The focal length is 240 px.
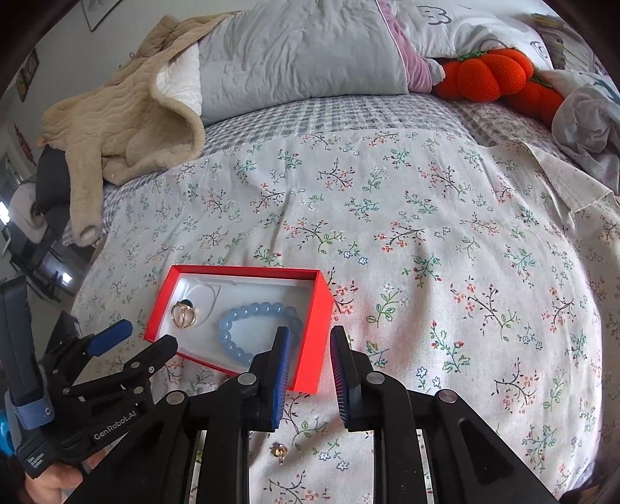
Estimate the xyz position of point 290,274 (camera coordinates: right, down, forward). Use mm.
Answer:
(-17, 1, 196)

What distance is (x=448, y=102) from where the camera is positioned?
0.458 m

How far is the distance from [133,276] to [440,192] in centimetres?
50.8

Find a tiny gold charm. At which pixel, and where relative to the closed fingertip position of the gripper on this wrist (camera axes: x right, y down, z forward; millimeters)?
[278, 452], offset (-30, 117, 32)

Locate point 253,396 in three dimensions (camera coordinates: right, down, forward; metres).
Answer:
(-0.019, 0.042, 0.072)

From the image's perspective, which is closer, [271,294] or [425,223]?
[271,294]

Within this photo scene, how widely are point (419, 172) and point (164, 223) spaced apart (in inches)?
18.80

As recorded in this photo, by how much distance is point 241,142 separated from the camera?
16.10 inches

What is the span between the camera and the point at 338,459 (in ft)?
0.493

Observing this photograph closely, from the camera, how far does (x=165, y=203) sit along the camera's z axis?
43.8 centimetres

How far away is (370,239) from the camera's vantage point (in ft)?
0.847

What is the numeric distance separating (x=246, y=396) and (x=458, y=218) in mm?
304

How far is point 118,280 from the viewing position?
1.114 ft

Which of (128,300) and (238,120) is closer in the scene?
(128,300)

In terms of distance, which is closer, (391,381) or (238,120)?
(391,381)

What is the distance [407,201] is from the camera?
0.297 metres

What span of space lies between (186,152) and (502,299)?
1.929 ft

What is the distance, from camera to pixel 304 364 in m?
0.159
